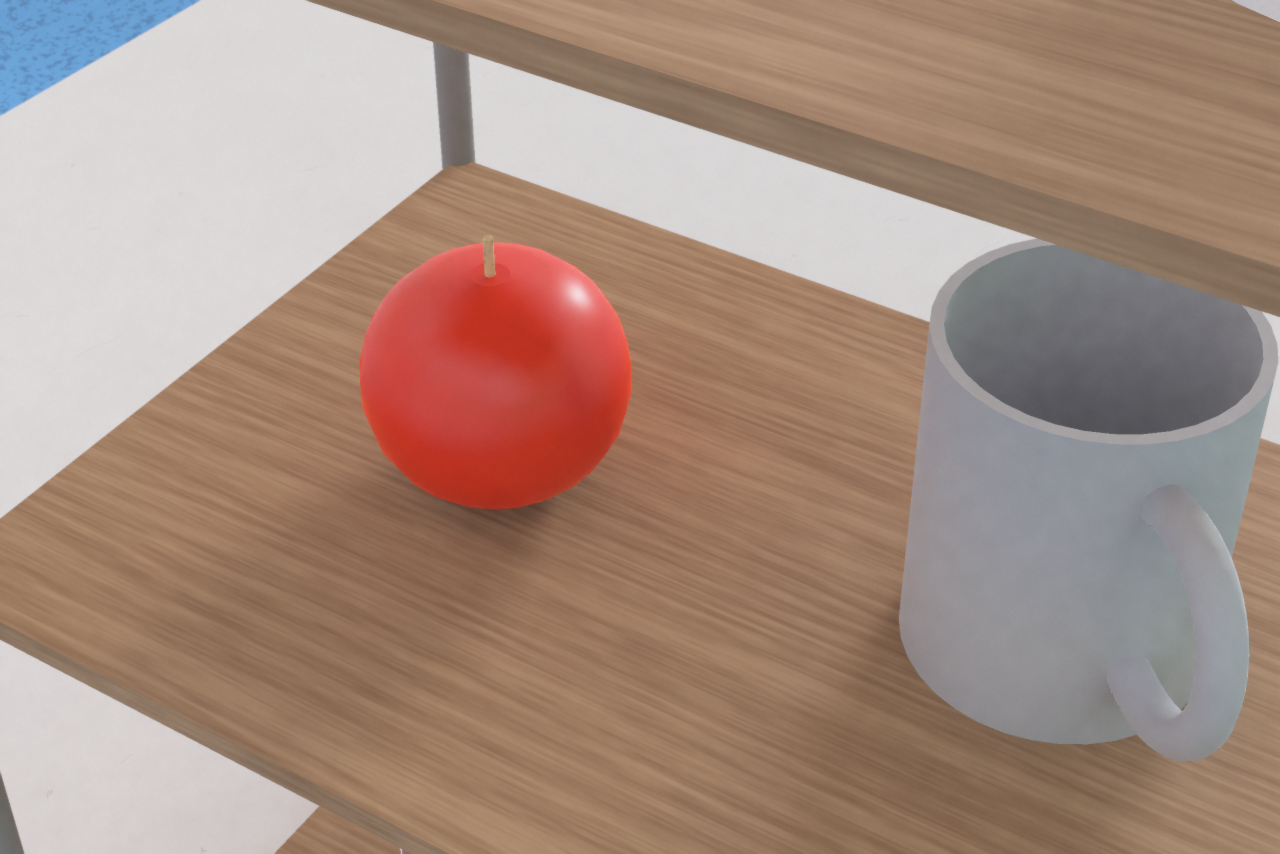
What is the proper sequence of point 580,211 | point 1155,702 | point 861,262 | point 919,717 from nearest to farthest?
point 1155,702, point 919,717, point 580,211, point 861,262

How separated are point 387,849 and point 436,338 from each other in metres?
0.265

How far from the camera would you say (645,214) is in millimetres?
991

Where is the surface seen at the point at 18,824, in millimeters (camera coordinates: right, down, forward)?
(-208, 133, 714)

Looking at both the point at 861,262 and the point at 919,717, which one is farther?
the point at 861,262

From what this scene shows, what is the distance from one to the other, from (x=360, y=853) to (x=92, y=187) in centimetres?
43.7

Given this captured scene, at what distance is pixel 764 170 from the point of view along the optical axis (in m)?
1.019

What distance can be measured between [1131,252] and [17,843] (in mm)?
397

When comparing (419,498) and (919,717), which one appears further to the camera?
(419,498)

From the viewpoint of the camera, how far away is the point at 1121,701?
1.462 ft

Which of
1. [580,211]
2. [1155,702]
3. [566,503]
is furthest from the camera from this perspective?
[580,211]

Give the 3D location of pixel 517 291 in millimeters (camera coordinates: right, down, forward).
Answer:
(-28, -31, 493)

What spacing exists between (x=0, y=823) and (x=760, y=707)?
214 mm

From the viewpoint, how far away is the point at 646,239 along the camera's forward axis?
24.11 inches

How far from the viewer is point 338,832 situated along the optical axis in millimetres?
702

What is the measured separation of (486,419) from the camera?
0.485 metres

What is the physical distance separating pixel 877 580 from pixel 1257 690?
0.089 m

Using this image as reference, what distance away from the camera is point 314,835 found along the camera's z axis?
0.701 metres

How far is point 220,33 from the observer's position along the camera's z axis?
112.2 cm

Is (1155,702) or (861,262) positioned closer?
(1155,702)

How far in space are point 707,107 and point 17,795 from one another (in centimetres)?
51.3

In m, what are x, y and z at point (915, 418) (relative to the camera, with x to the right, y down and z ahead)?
(0.071, -0.002, 0.550)

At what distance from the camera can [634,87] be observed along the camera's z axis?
297 mm
